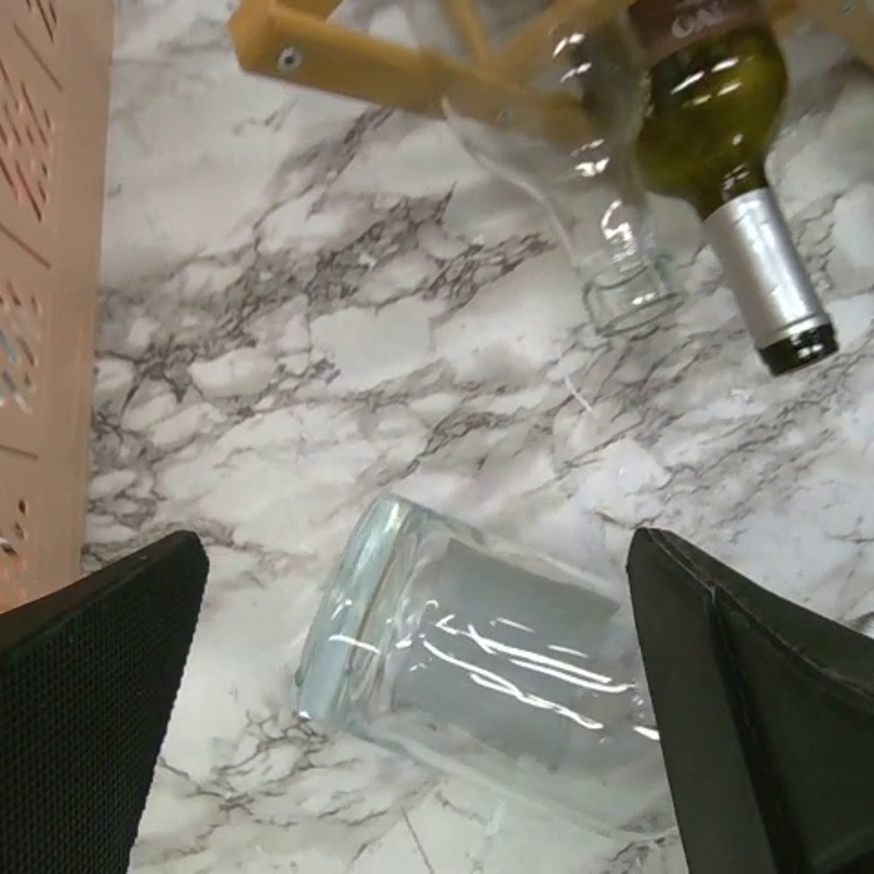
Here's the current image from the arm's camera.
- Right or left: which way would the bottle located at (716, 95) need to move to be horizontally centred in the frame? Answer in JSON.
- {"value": "left"}
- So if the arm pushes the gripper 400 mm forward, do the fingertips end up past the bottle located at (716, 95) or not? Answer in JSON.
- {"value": true}
